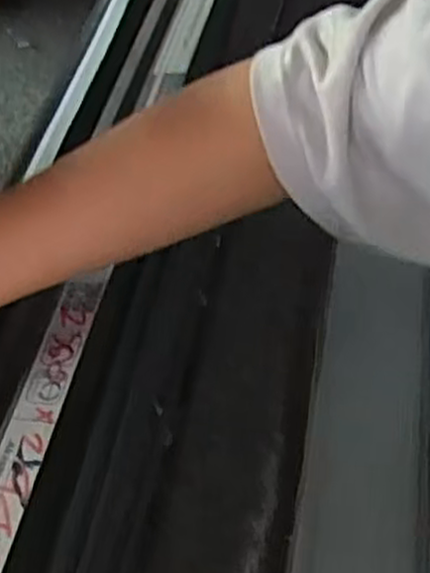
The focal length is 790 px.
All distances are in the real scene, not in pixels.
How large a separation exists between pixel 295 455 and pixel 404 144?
18.5cm

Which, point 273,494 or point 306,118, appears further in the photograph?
point 273,494

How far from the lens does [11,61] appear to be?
0.654 m

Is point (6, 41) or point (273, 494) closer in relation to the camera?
point (273, 494)

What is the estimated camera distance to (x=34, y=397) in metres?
0.369

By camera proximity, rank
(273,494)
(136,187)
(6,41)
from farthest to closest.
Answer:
1. (6,41)
2. (273,494)
3. (136,187)

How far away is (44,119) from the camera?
621 mm

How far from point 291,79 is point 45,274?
14.3 centimetres

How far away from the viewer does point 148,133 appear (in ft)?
1.120

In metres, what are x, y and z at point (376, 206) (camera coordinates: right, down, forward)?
(0.074, -0.037, 0.366)

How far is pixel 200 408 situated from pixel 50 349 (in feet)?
0.352

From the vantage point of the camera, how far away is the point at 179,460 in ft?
1.435

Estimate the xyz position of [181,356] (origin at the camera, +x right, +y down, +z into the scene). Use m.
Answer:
(-0.020, 0.041, 0.467)

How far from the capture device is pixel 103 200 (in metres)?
0.350

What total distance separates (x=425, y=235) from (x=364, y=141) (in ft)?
0.190

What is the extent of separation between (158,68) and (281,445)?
0.866 ft

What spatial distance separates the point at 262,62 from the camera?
1.166 feet

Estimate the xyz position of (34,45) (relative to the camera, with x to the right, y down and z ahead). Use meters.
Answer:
(-0.158, -0.211, 0.674)

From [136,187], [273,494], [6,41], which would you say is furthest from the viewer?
[6,41]

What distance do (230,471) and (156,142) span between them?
19.1 cm

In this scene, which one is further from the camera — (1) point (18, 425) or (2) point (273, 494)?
(2) point (273, 494)

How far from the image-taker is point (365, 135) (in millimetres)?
345

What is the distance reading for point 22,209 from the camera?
1.174ft
